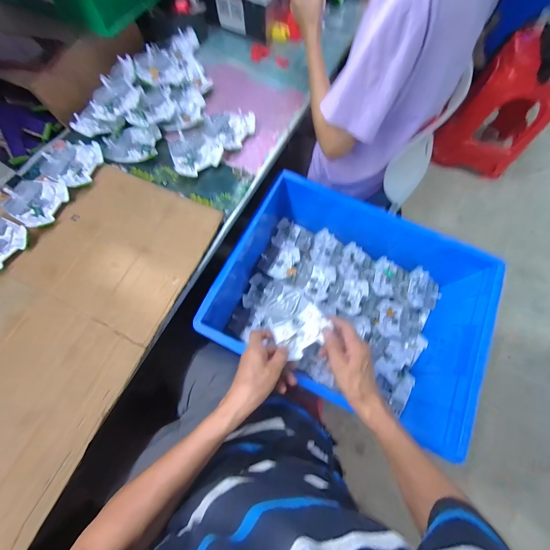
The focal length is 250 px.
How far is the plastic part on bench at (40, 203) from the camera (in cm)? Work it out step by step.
Edges: (3, 202), (67, 202)
Real size ≈ 12.2 cm
Apparent size = 67 − 3 = 64 px
Depth = focal length × real size ÷ apparent size = 250 × 12.2 ÷ 64 = 47.7 cm
